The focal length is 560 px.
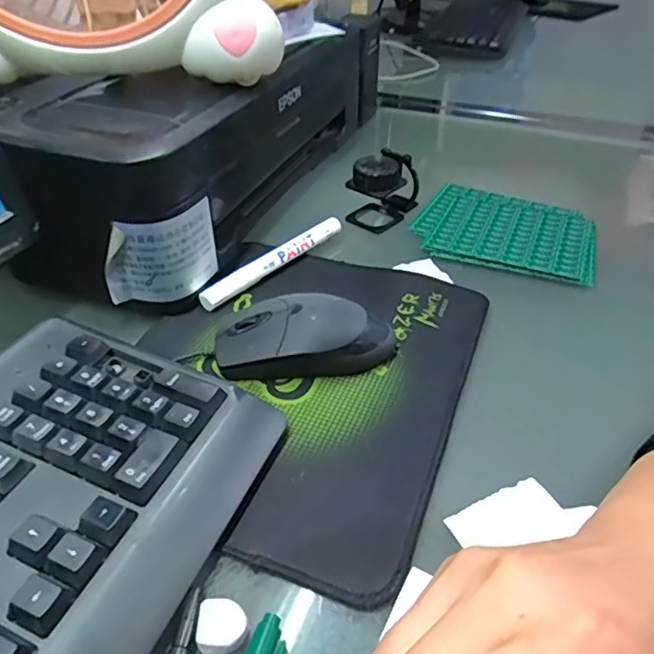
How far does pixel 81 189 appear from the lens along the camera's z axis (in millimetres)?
340

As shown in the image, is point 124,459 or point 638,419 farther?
point 638,419

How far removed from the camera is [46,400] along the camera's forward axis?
0.284 meters

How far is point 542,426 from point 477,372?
51mm

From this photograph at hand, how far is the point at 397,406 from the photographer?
1.079 feet

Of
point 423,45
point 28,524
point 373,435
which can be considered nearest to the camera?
point 28,524

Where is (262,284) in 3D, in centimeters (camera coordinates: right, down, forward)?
(-4.9, -3.2, 42.5)

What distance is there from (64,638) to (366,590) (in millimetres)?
121

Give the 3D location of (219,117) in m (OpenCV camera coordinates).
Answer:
(-0.071, -0.138, 0.369)

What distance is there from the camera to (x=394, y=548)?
259 millimetres

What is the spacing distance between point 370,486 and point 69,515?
0.465 ft

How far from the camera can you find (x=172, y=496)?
25.9 cm

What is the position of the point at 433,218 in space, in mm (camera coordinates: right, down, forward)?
(93, -95, 489)

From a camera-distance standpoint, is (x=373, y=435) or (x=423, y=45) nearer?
(x=373, y=435)

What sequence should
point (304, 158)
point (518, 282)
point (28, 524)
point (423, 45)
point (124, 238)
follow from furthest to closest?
point (423, 45) → point (304, 158) → point (518, 282) → point (124, 238) → point (28, 524)

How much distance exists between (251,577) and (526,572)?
0.140m

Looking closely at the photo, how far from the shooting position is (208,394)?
296 millimetres

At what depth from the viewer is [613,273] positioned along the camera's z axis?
437 millimetres

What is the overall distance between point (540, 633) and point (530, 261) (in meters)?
0.347

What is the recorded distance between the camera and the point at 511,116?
742 mm

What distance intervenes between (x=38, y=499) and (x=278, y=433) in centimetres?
11.7

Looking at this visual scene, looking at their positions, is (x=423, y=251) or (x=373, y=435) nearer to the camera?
(x=373, y=435)

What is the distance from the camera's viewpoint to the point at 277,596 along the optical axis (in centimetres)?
24.6
